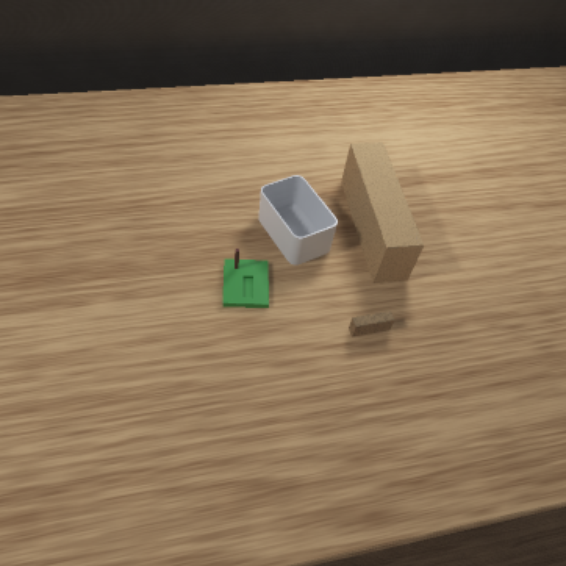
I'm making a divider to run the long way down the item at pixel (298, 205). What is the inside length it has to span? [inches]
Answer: 4.0 inches.
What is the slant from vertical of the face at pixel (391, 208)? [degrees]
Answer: 90 deg.
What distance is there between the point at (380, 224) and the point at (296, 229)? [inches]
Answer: 5.3 inches.
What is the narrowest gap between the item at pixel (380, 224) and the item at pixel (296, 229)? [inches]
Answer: 1.8 inches.
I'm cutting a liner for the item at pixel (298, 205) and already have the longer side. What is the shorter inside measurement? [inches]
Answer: 2.6 inches.
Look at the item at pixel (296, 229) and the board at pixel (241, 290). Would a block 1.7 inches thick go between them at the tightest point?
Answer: Nope.
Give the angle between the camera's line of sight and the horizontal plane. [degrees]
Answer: 53 deg.
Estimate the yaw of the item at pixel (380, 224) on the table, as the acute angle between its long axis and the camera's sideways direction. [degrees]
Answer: 80 deg.
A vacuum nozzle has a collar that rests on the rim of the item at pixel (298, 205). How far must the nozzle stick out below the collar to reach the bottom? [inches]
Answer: 2.1 inches.
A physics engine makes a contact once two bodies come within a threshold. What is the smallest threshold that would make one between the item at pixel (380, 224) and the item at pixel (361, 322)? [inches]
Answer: 2.5 inches.
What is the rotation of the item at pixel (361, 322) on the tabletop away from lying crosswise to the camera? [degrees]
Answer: 15 deg.
